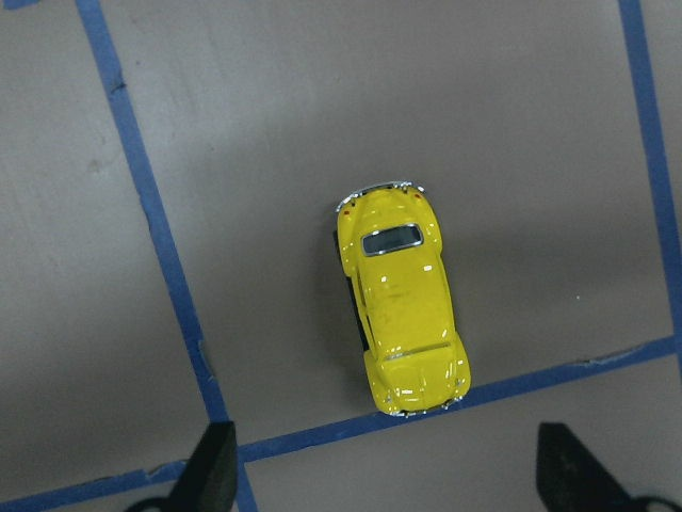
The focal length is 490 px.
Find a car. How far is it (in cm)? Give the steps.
Position in the image: (389, 242)
Edges: (376, 184), (425, 412)
Span in pixels = sqrt((425 - 376)^2 + (412 - 184)^2) = 233 px
Physical span ≈ 10.5 cm
Depth = focal length * physical span / span in pixels = 490 * 10.5 / 233 = 22.1 cm
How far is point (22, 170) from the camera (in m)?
0.229
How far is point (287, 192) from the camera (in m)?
0.230
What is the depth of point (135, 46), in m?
0.220
